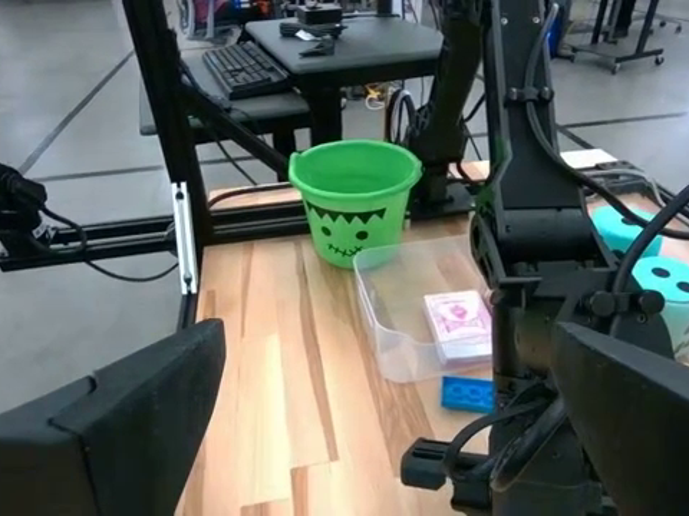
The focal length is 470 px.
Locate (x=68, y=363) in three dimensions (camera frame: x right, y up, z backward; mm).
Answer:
(-999, -382, -1672)

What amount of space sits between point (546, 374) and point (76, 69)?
5.738m

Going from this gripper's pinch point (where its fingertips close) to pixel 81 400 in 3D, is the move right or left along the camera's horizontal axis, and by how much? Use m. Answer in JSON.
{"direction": "left", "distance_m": 0.048}

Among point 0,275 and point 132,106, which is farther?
point 132,106

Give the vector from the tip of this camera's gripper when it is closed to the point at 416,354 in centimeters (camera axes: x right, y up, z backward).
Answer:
(6.0, -7.6, -34.6)

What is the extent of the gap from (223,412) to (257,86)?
81.7 centimetres

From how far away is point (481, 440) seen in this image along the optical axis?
0.422 meters

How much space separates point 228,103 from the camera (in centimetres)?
100.8

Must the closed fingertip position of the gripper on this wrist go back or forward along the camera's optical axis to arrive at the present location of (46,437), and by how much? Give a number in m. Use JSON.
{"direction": "back", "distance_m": 0.053}

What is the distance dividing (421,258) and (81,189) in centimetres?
264.1

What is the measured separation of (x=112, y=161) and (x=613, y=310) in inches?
126.92

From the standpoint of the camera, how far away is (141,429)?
72mm

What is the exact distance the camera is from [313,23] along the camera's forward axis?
3.908 ft

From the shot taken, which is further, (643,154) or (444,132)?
(643,154)

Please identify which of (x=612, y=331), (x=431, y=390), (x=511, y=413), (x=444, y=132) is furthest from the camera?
(x=444, y=132)

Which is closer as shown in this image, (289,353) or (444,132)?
(289,353)

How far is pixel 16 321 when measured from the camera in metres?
1.860

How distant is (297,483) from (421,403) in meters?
0.142

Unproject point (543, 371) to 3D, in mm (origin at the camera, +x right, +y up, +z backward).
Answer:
(114, -65, -265)

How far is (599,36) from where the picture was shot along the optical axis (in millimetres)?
4938

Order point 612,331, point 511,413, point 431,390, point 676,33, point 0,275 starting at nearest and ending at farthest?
point 612,331 → point 511,413 → point 431,390 → point 0,275 → point 676,33

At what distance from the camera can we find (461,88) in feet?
1.837

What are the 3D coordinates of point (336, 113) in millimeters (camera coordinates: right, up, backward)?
(-19, 335, -1084)

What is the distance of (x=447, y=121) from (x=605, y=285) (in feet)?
1.385

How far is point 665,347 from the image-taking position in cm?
23.0

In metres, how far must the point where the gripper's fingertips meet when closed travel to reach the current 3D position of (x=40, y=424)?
0.070

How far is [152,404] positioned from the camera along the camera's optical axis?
0.075m
